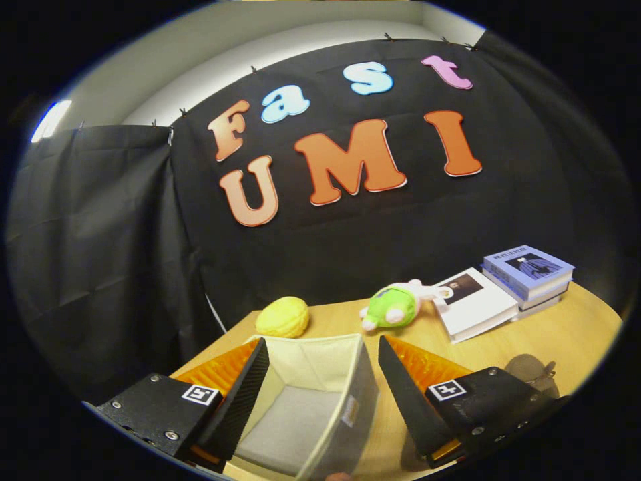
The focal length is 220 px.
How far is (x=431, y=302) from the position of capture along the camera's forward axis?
0.527m

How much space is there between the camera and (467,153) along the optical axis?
0.575 meters

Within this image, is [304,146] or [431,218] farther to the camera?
[304,146]

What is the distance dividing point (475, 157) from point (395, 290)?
1.991 feet

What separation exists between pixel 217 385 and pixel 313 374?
0.864ft

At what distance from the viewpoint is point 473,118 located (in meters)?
0.532

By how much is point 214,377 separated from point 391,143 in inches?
31.45

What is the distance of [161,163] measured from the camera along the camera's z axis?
963 mm

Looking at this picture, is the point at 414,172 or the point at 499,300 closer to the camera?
the point at 499,300

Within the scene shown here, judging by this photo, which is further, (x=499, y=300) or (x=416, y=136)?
(x=416, y=136)

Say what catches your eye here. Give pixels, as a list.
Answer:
- books [514,283]
- tabletop [557,334]

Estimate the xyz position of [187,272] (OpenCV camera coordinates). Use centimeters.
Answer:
(-67.5, 18.1, 95.7)

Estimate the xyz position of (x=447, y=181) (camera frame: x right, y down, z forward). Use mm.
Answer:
(421, -232, 621)

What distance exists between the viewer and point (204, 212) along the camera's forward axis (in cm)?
97.8

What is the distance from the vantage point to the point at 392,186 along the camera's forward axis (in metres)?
0.685

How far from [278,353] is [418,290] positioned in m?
0.326

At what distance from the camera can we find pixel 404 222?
2.269 feet

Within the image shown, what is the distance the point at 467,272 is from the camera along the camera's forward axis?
1.674 ft
